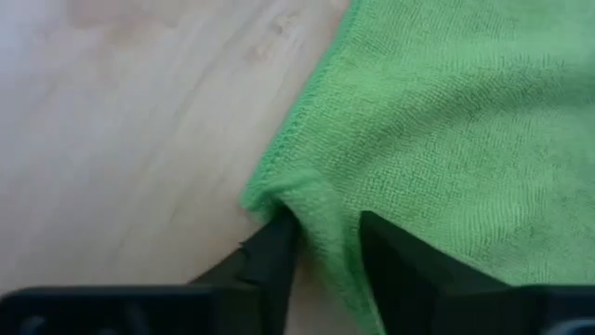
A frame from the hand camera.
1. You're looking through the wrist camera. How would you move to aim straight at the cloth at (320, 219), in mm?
4mm left and 7mm up
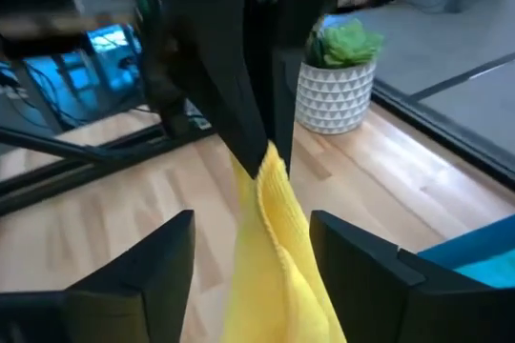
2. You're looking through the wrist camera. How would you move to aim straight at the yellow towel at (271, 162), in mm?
6mm right and 14mm up
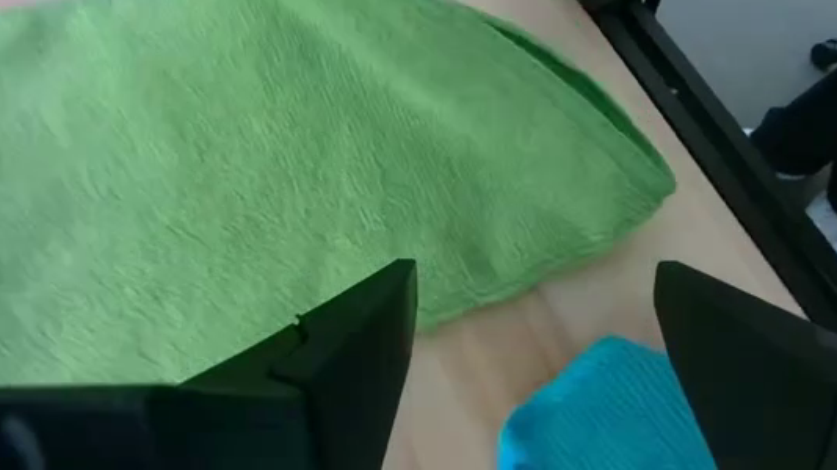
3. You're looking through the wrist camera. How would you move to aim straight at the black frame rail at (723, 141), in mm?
62mm right and 16mm up
